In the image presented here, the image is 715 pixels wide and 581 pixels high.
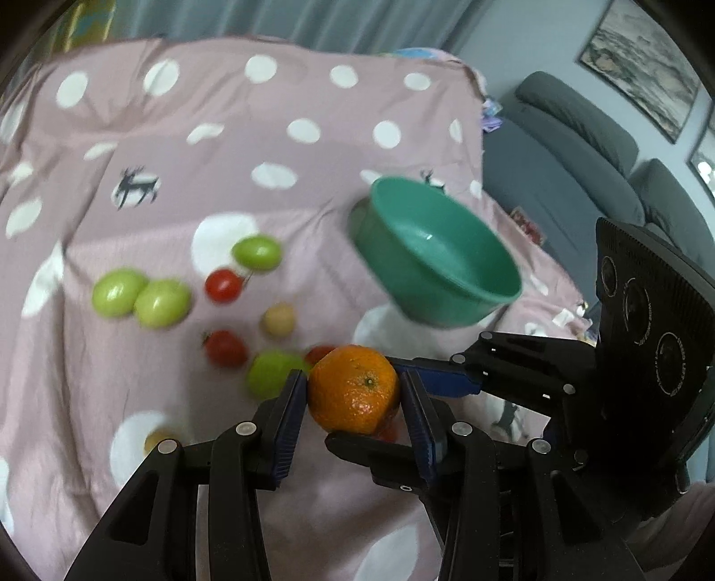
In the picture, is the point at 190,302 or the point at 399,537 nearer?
the point at 399,537

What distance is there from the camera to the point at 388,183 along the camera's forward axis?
304 mm

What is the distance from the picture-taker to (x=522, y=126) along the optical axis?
2.343 ft

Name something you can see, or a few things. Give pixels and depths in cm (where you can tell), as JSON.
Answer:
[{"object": "green bowl", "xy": [438, 255], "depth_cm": 37.9}, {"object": "grey sofa", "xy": [581, 148]}, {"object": "pink spotted cloth", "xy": [179, 134], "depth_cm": 33.8}, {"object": "tan fruit", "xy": [278, 320], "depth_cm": 19.8}, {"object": "brownish fruit", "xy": [157, 440]}]

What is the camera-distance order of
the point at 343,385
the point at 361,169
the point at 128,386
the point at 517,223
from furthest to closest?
the point at 517,223 → the point at 361,169 → the point at 128,386 → the point at 343,385

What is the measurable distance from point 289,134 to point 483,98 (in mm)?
547

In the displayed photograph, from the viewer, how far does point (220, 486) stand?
5.0cm

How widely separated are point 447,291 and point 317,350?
11.7 cm

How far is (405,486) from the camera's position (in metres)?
0.083

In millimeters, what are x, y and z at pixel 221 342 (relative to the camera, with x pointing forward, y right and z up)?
(165, -88, -25)

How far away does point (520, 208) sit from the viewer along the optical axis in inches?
24.75

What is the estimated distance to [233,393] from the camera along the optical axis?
0.169 m

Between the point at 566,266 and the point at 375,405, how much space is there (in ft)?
2.513

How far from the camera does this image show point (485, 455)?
0.205 ft

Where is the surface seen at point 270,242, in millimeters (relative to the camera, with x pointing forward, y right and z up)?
(232, -76, 56)

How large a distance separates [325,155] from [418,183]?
0.700ft

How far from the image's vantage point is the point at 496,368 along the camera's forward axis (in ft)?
0.397

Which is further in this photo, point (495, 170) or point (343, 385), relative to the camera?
point (495, 170)
